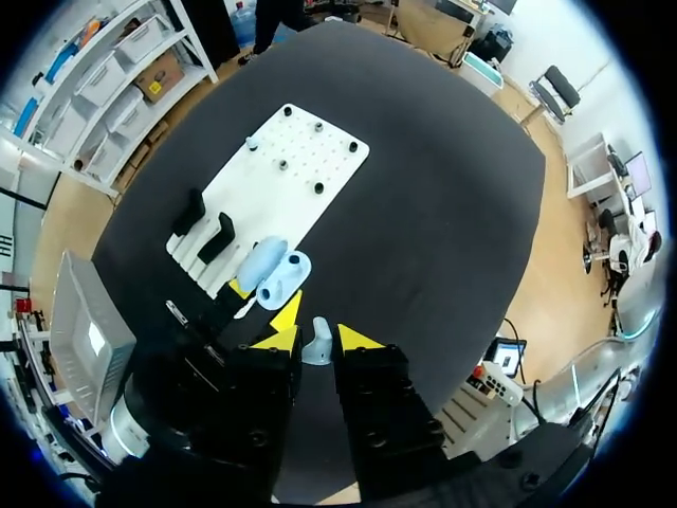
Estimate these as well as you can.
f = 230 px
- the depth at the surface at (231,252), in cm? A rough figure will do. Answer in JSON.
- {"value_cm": 27}
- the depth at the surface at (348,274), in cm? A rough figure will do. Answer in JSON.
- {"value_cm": 27}
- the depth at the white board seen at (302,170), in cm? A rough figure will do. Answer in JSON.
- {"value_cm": 29}
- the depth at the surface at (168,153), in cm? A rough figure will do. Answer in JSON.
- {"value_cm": 30}
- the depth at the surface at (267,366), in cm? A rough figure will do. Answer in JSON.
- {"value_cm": 7}
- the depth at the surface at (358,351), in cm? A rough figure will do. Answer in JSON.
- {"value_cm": 8}
